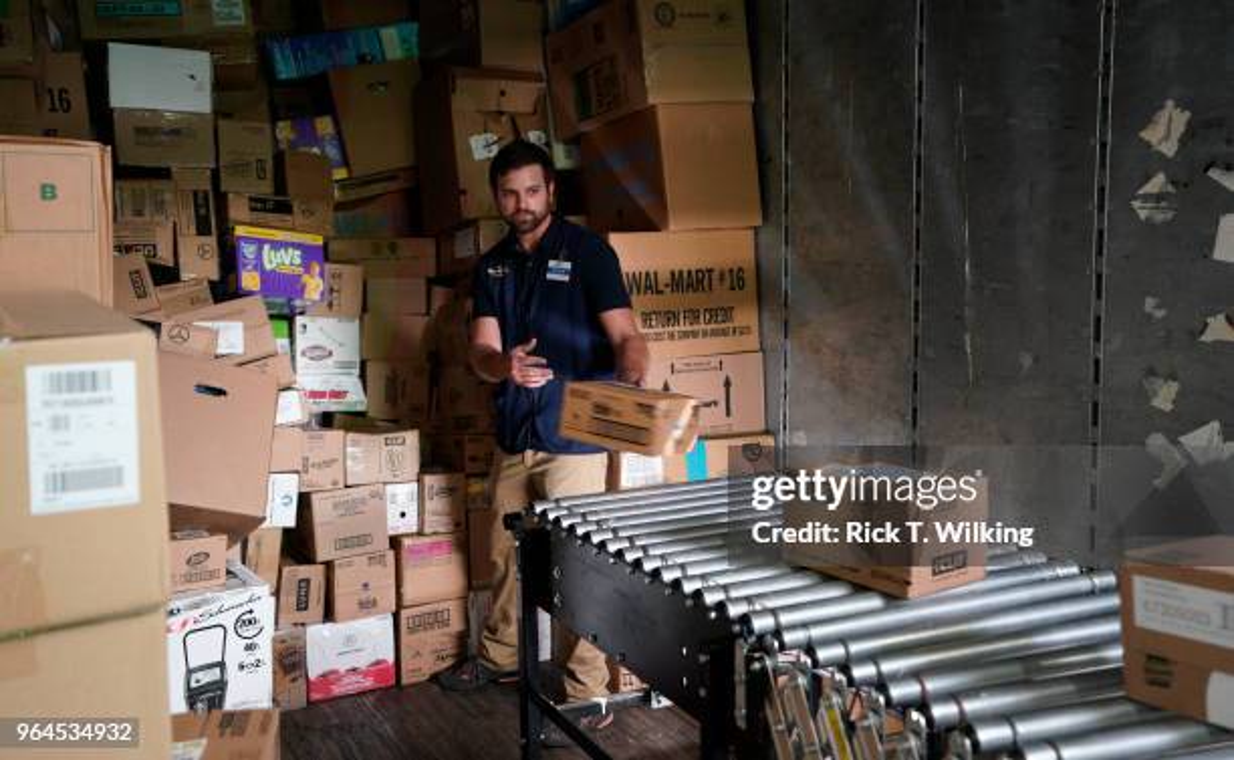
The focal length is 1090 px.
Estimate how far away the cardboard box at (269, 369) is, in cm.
322.5
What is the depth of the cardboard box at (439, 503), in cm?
343.9
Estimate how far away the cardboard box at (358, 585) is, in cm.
329.7
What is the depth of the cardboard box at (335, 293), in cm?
349.0
